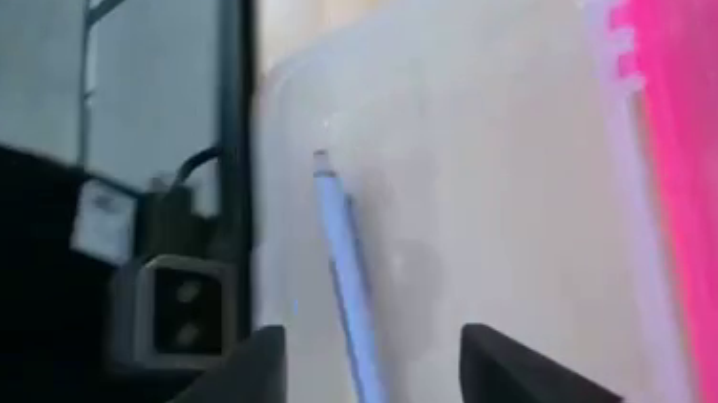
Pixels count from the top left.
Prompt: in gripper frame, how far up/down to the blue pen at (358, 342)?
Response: 2.4 in down.

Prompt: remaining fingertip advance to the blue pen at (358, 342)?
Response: 4.4 in.

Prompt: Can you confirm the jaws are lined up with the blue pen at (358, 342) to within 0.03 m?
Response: No.

